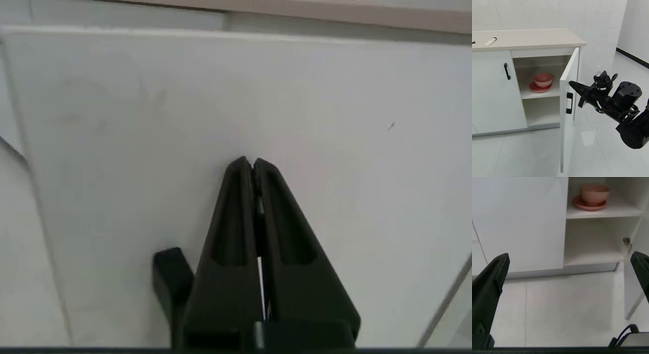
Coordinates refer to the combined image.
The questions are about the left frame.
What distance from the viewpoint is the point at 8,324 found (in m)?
0.77

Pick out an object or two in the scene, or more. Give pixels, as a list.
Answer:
- door (114,118)

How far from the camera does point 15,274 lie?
2.974ft

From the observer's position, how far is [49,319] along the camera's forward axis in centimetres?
80.3

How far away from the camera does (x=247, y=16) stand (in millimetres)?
459

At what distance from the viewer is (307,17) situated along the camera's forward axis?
393 millimetres

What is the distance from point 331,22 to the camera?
14.90 inches
